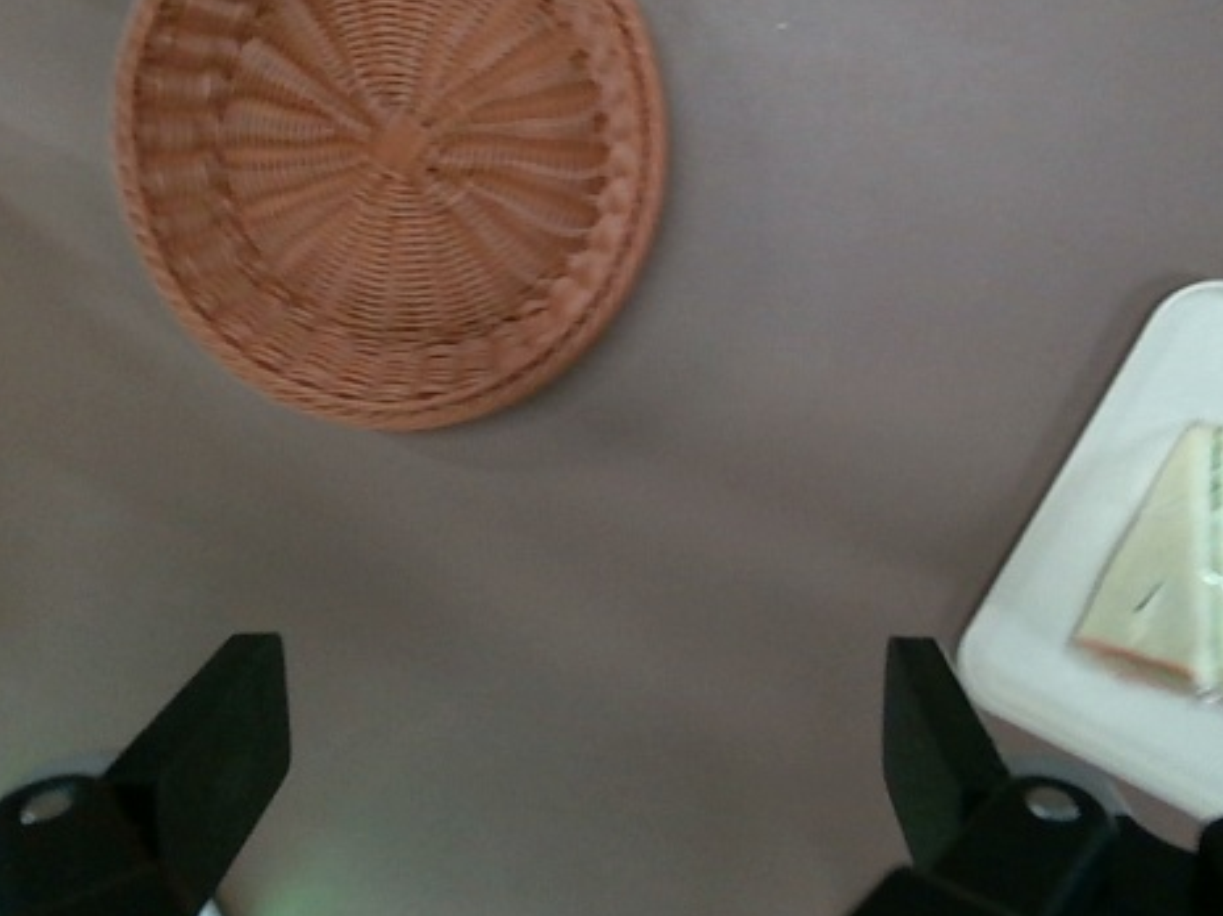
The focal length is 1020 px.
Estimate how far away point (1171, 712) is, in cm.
56.0
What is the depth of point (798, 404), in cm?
56.3
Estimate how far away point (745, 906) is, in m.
0.61
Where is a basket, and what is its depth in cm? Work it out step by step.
Location: (390, 114)
Edge pixels: (117, 136), (664, 136)
Apparent size = 664 - 117 = 547 px
True size ~ 28.9 cm
Depth = focal length * true size / apparent size = 1020 * 28.9 / 547 = 53.9 cm
